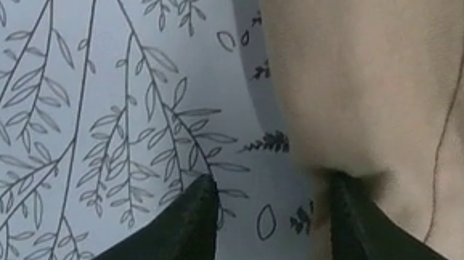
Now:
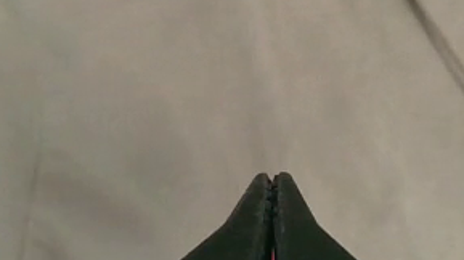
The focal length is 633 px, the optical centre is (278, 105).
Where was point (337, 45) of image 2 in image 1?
out of view
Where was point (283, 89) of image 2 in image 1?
out of view
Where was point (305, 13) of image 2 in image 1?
out of view
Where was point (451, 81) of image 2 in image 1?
out of view
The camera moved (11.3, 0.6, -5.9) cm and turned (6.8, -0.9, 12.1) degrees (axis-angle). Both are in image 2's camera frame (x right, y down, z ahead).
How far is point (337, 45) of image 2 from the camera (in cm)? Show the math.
Same point in image 1: out of view, so can't triangulate
Depth by eye ≈ 20.4 cm
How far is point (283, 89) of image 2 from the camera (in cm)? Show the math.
Same point in image 1: out of view, so can't triangulate
Depth by eye ≈ 20.5 cm
